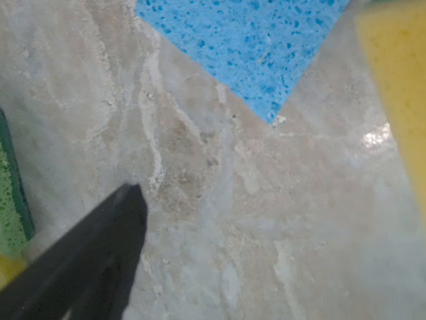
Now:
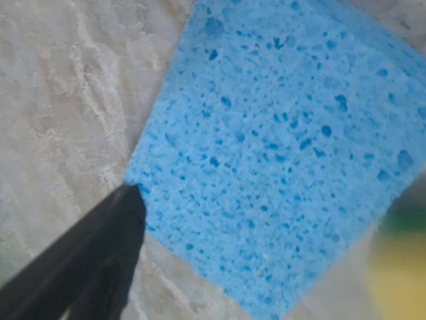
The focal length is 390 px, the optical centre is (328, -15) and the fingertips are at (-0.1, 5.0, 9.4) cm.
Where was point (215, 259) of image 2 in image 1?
[223, 53]
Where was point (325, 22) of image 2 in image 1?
out of view
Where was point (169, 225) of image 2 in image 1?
[183, 23]
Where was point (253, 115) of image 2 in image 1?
out of view
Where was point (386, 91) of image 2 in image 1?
out of view
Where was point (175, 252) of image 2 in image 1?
[188, 53]
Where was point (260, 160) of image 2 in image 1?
out of view
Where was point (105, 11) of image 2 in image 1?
out of view
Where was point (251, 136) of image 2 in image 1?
out of view
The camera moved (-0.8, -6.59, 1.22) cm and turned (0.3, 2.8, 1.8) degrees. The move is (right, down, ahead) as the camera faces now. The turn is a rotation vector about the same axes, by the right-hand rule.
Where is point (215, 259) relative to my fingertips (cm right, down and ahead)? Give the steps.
In image 1: (223, 53)
Lens distortion: small
Corrected for the turn = (223, 53) rotated by (-0.3, -2.8, -1.8) degrees = (204, 60)
Disparity in y = 60 - 259 = -199 px
Pixels from centre = 60 - (-15) = 75 px
Depth = (focal length × move down - pixels from centre × move ahead) / disparity = (390 × (-6.59) - 75 × 1.22) / (-199) = (-2570.1 - 91.5) / (-199) = -2661.6 / (-199) = 13.4 cm
Right of the camera ≈ -3.8 cm
Down from the camera ≈ 8.8 cm
From the fingertips = (right, down, depth) - fingertips = (-3.8, 8.8, 13.4) - (-0.1, 5.0, 9.4) = (-3.7, 3.8, 4.0) cm
Between the fingers? no
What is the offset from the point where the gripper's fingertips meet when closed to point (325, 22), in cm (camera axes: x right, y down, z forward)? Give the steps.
In image 1: out of view, so can't triangulate
Depth by eye ≈ 9.7 cm
Right of the camera = (x - centre x) × depth / focal length = (325 - 328) × 9.7 / 390 = -0.1 cm
Down from the camera = (y - centre y) × depth / focal length = (22 - (-15)) × 9.7 / 390 = 0.9 cm
From the fingertips = (right, down, depth) - fingertips = (-0.1, 0.9, 9.7) - (-0.1, 5.0, 9.4) = (0.0, -4.1, 0.3) cm
Between the fingers? no
